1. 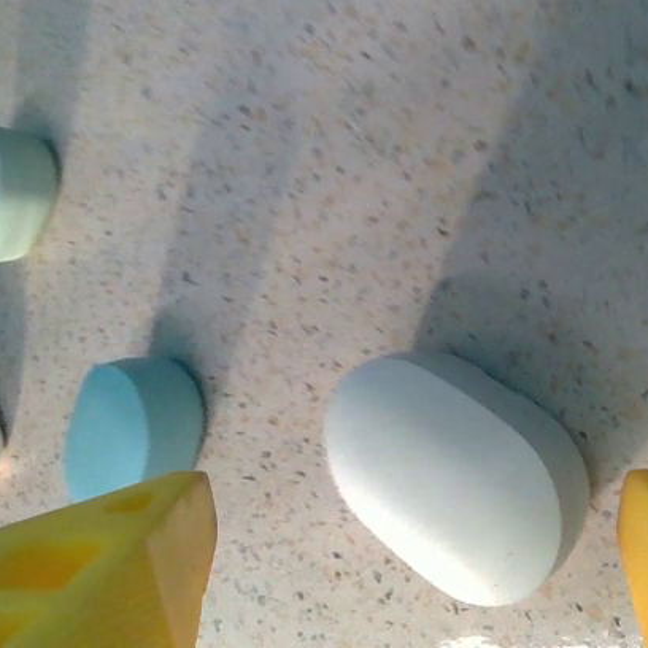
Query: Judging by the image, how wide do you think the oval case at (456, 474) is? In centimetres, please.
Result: Approx. 5.8 cm.
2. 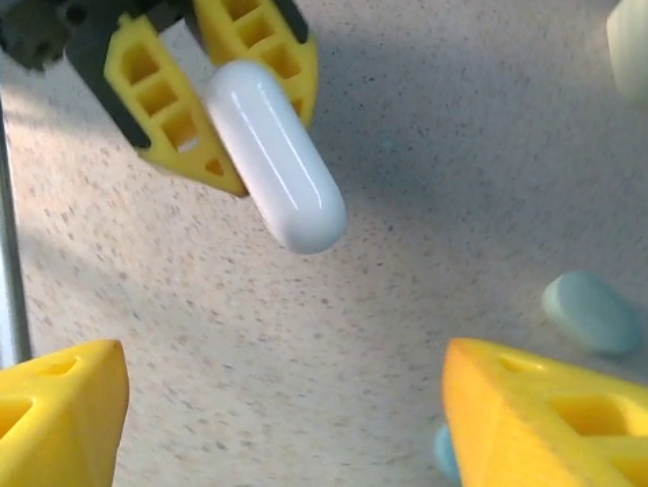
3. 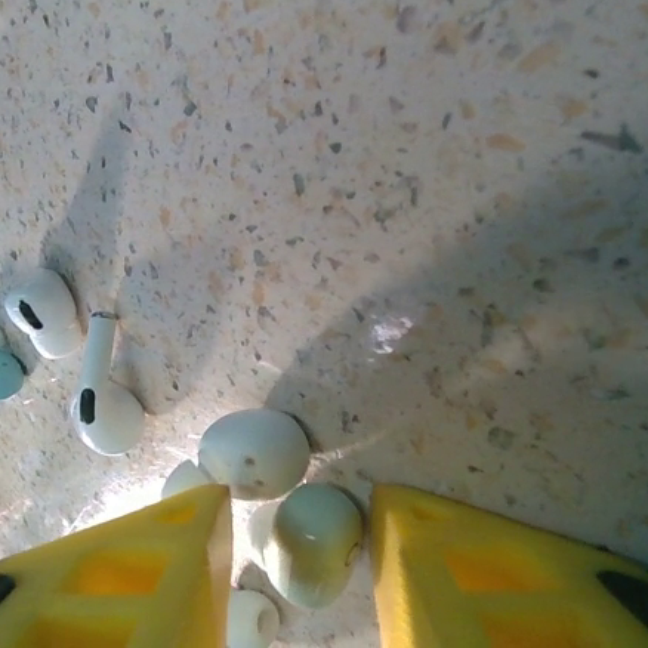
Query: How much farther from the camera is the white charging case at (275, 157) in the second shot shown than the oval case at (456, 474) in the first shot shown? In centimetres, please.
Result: 2.1 cm.
